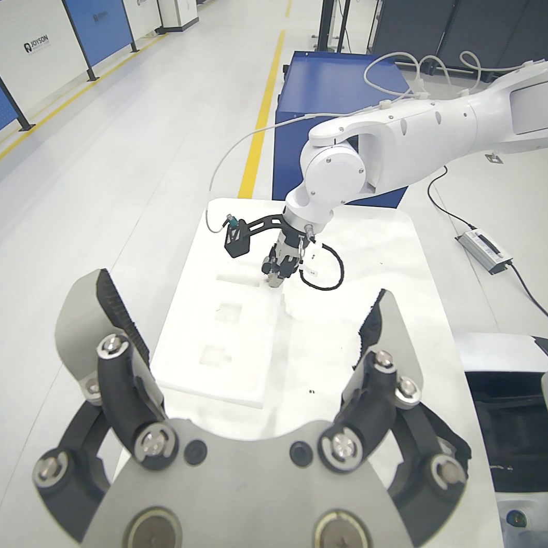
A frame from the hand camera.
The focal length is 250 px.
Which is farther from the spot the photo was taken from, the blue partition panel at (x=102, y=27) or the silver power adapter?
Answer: The blue partition panel, I'd say.
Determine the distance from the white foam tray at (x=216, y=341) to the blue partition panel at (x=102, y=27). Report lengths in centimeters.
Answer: About 516.7 centimeters, straight-line.
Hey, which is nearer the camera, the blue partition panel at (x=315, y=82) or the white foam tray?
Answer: Going with the white foam tray.
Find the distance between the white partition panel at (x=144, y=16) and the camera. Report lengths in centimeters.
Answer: About 414.3 centimeters.
